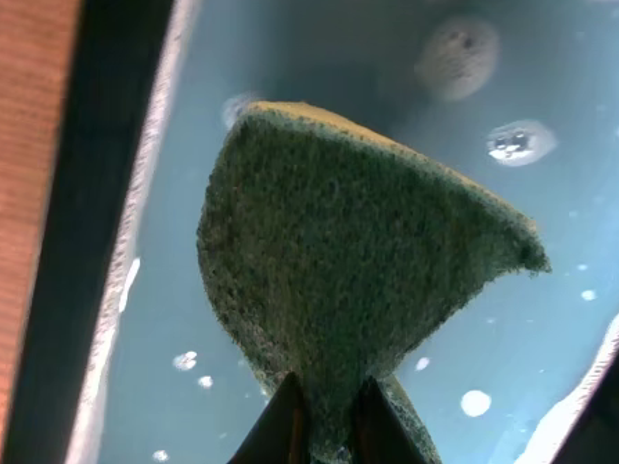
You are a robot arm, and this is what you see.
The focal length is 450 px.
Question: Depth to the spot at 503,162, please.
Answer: Roughly 0.137 m

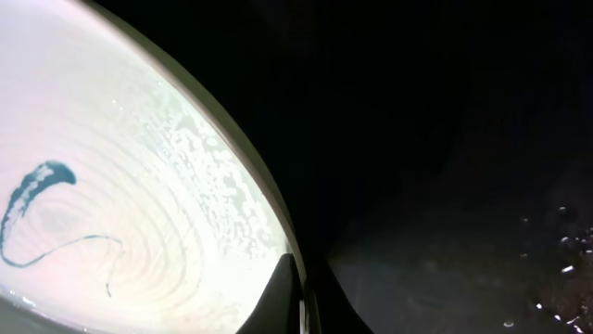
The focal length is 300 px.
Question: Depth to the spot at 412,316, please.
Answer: Roughly 0.116 m

